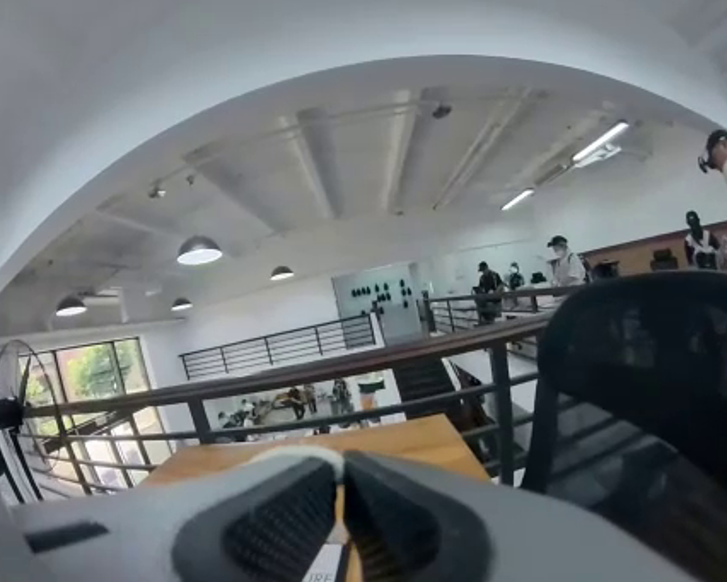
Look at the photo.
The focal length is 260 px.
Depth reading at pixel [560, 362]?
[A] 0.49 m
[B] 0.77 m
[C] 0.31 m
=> C
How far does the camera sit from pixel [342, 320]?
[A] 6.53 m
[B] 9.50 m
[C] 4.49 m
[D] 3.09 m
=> A
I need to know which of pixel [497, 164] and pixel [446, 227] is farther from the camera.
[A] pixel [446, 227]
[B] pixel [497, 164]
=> A
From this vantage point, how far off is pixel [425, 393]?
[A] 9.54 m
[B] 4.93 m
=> B
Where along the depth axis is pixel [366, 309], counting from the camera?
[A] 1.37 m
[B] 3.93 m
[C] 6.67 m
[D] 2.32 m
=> C
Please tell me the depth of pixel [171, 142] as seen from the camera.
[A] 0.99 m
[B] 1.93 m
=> A
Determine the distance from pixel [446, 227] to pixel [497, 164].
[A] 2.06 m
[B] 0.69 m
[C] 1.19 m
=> A
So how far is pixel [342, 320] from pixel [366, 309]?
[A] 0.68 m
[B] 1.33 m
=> A
